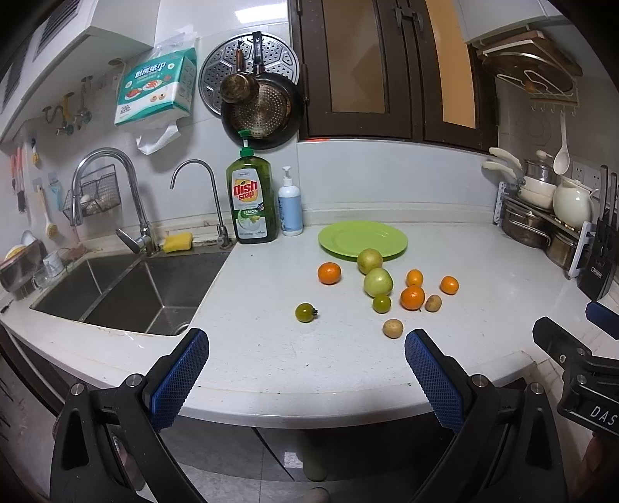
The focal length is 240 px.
Query: Depth check: which is nearer the camera, the spot at (334, 183) or the spot at (262, 383)?
Result: Comparing the spot at (334, 183) and the spot at (262, 383), the smaller distance from the camera belongs to the spot at (262, 383).
Query: Depth check: which is nearer the camera, the spot at (385, 101) or the spot at (349, 357)?
Result: Comparing the spot at (385, 101) and the spot at (349, 357), the smaller distance from the camera belongs to the spot at (349, 357).
Query: Depth check: which is nearer the camera, the spot at (289, 127) or the spot at (441, 315)?
Result: Comparing the spot at (289, 127) and the spot at (441, 315), the smaller distance from the camera belongs to the spot at (441, 315).
Query: What is the distance between the camera and the spot at (445, 322)?
Result: From the viewpoint of this photo, the spot at (445, 322) is 32.0 centimeters away.
